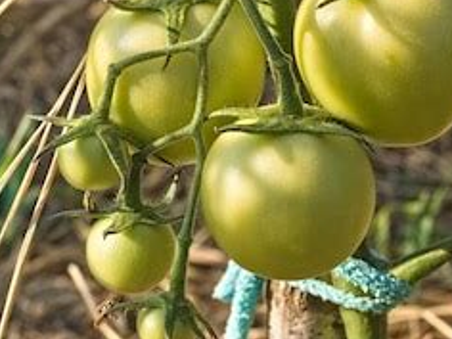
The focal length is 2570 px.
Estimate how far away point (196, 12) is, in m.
0.899
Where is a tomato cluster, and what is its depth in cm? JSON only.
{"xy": [219, 81], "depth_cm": 89.8}
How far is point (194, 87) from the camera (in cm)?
88.9
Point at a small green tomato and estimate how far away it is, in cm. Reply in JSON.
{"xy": [129, 251], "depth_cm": 90.0}
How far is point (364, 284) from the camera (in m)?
1.035
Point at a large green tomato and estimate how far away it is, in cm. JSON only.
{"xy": [395, 54], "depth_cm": 87.4}
